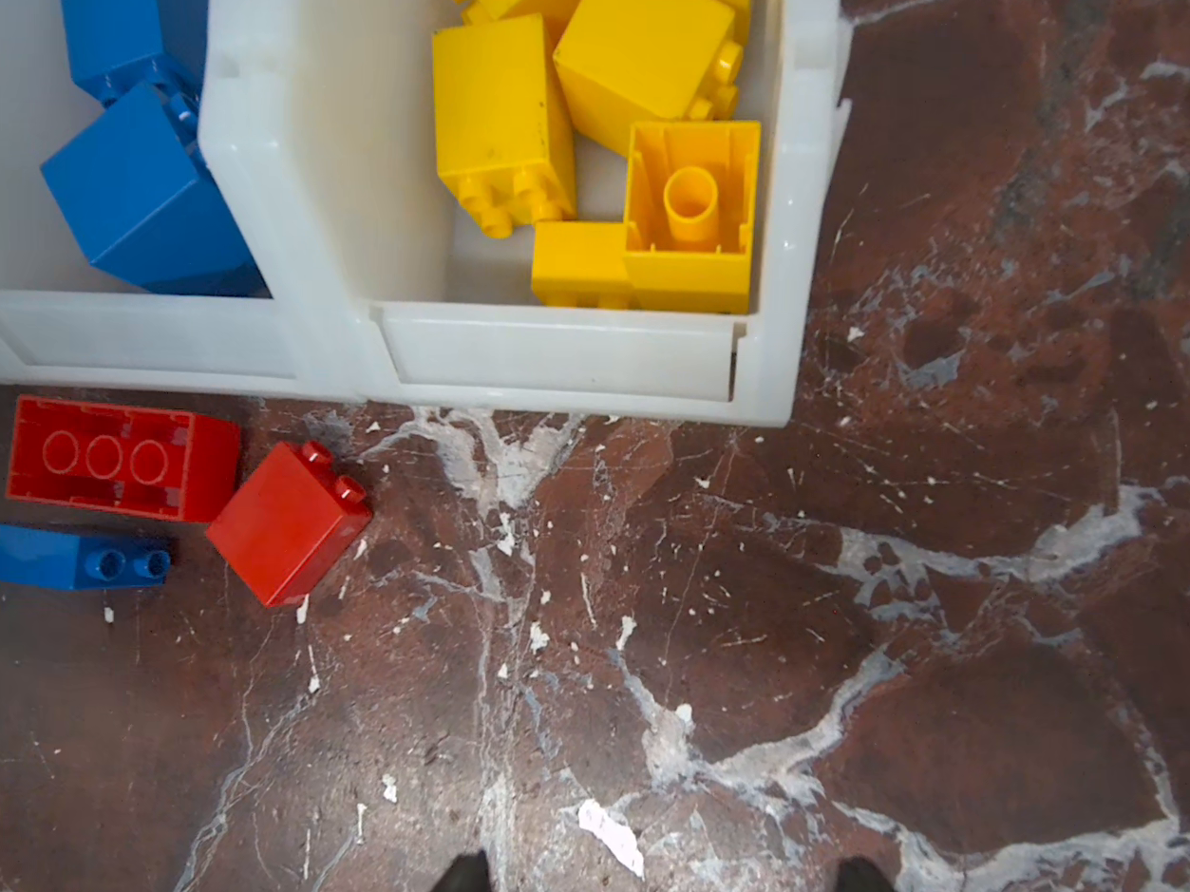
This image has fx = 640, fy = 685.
Prompt: To slide the red lego seen at [293, 518] until it touches the yellow brick seen at [502, 118], which way, left or right, must the red lego seen at [293, 518] be pushed as seen in the image?
A) right
B) left
Response: A

Prompt: For a vector drawn from the blue lego seen at [34, 557] to the red lego seen at [293, 518] in image coordinates, does its horizontal component point right or left?
A) left
B) right
Response: B

Prompt: From the viewpoint of someone looking back toward the camera, is the blue lego seen at [34, 557] on their left or right?
A) right
B) left
Response: A

Prompt: Pulling a blind down over this picture from the top, which disappears first: the yellow brick seen at [502, 118] or the blue lego seen at [34, 557]?
A) the yellow brick
B) the blue lego
Response: A

